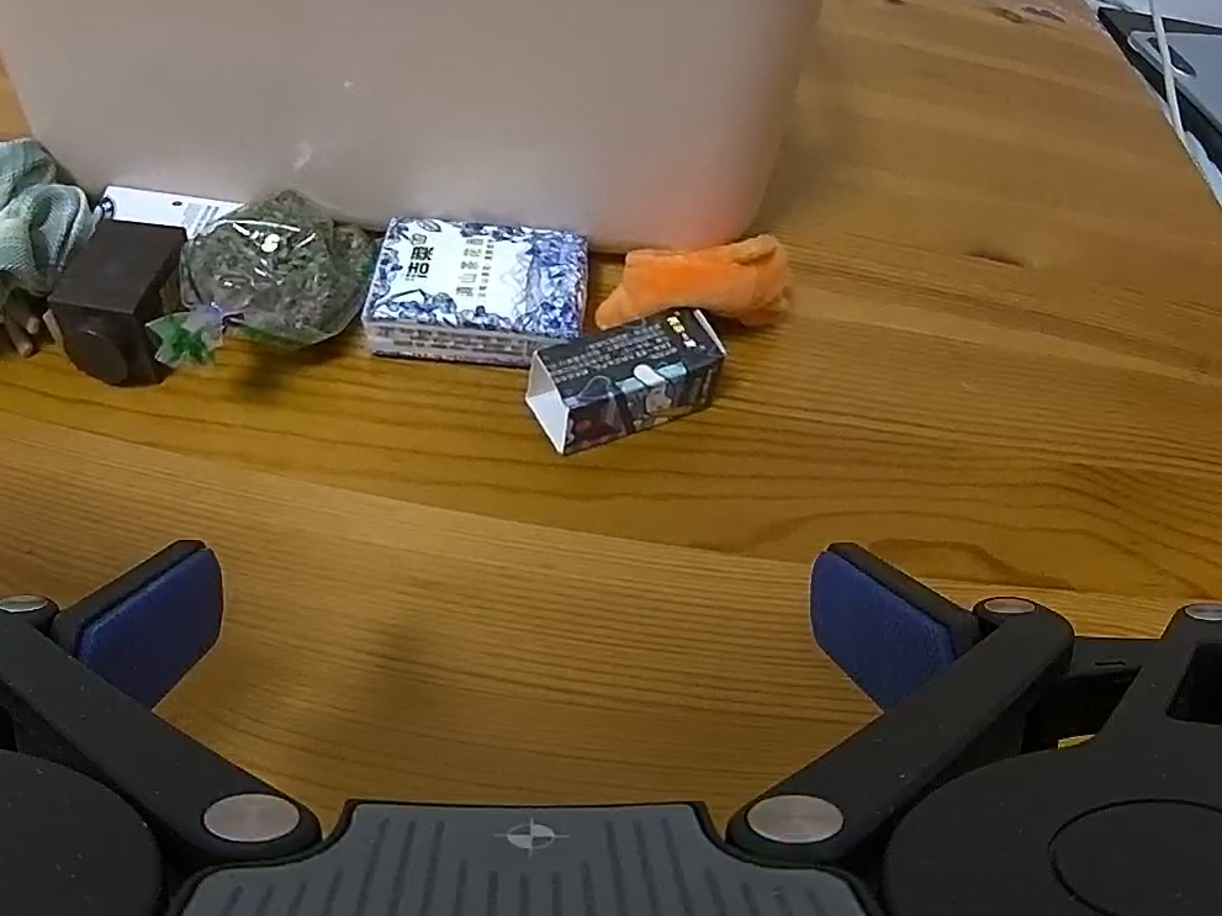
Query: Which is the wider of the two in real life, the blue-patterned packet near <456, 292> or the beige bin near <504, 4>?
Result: beige bin
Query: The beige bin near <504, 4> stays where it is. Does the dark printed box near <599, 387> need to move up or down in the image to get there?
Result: up
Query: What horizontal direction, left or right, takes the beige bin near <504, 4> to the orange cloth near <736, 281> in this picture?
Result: right
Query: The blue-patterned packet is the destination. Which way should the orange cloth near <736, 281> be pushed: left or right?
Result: left
